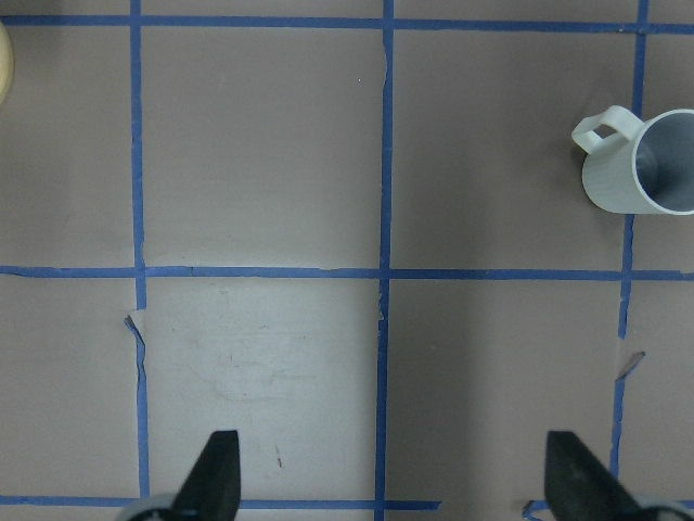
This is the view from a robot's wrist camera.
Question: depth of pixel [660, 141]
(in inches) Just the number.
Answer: 18

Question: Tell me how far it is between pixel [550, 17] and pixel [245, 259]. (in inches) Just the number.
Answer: 15

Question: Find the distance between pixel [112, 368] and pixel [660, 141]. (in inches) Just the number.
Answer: 22

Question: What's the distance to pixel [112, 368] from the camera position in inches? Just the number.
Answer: 20

